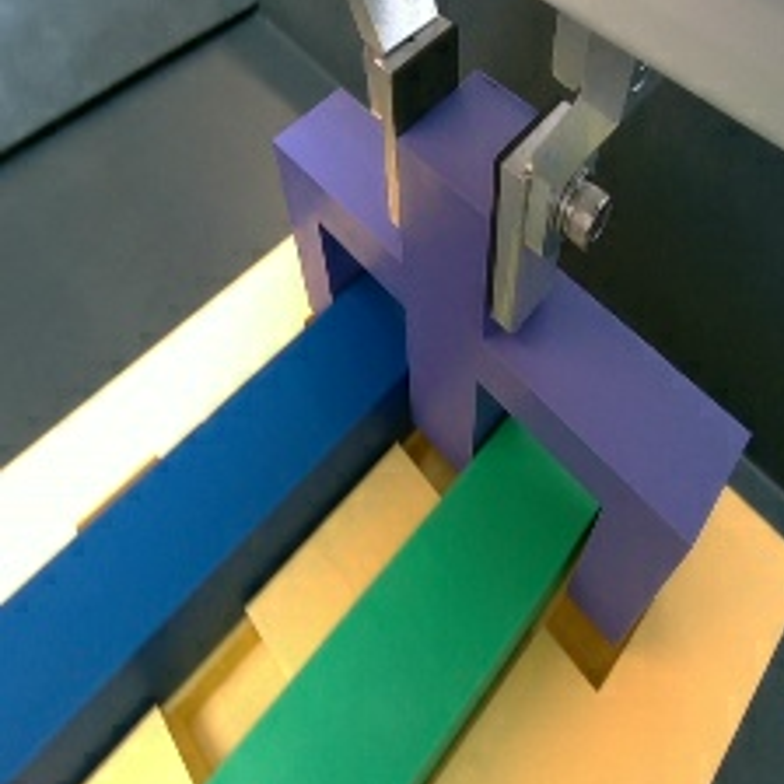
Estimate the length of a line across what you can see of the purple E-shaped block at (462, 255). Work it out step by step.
Physical size ≈ 15.3 cm
Opposite edges: (327, 101), (702, 526)
Size in pixels = √((702 - 327)² + (526 - 101)²) = 567 px
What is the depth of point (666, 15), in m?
0.066
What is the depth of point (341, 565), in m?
0.191
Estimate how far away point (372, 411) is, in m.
0.191
